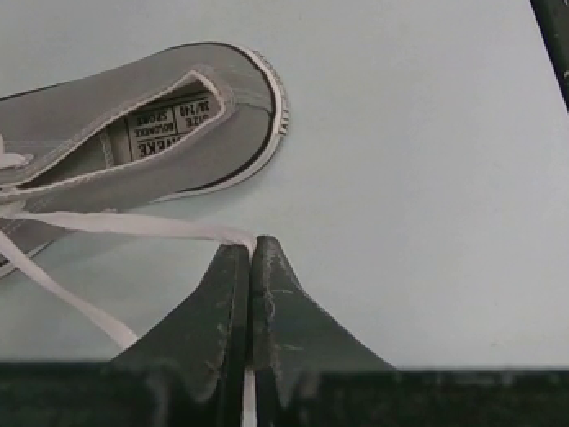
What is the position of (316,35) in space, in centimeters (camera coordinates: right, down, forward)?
(1.4, -8.0, 28.4)

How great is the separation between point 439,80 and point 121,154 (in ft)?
0.451

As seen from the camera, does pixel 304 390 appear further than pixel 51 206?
No

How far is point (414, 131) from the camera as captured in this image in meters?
0.279

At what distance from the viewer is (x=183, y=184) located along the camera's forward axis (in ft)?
0.861

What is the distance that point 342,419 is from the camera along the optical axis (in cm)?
3.4

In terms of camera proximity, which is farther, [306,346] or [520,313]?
[520,313]

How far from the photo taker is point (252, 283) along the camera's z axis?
0.381 feet

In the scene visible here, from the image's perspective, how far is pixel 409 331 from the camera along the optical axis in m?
0.289

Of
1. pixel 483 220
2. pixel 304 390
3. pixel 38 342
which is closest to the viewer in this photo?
pixel 304 390

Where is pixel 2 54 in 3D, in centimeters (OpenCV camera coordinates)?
(-14.7, -8.3, 32.3)

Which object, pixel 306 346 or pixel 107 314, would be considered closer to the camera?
pixel 306 346

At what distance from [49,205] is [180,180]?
5.3 cm

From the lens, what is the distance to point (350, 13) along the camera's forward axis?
11.03 inches

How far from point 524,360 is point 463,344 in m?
0.026

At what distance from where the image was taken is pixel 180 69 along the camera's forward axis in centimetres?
24.9

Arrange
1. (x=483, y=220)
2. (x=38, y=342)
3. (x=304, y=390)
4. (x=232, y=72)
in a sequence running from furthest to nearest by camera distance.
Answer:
(x=38, y=342) > (x=483, y=220) > (x=232, y=72) > (x=304, y=390)

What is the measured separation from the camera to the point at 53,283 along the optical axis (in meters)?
0.323

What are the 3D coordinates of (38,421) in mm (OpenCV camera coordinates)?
(-13, 11, 33)

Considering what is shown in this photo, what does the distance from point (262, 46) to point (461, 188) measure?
0.109m

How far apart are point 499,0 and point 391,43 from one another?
0.047 meters

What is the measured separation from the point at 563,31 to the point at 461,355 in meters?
0.143

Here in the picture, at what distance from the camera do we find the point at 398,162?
28.2cm
